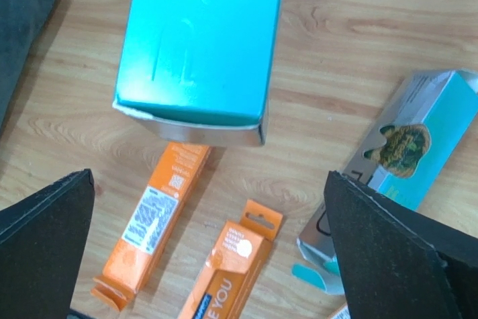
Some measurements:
- Quick sanity check: is the teal box at [201, 31] closer than 4 inches to the end effector tips?
- yes
